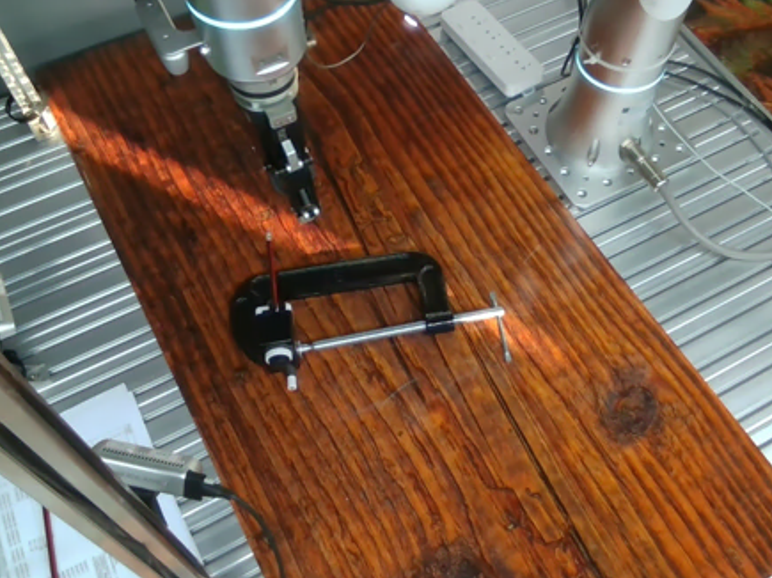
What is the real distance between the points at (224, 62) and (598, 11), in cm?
51.4
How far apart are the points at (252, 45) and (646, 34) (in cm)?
52.8
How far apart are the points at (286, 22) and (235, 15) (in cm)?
5.3
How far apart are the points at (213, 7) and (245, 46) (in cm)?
4.8
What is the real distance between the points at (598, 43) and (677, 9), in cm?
10.7
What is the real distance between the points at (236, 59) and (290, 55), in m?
0.050
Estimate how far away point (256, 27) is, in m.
0.715
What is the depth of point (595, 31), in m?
1.058
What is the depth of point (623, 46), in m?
1.043
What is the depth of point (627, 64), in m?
1.066
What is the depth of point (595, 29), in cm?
105.6
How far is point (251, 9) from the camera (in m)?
0.693
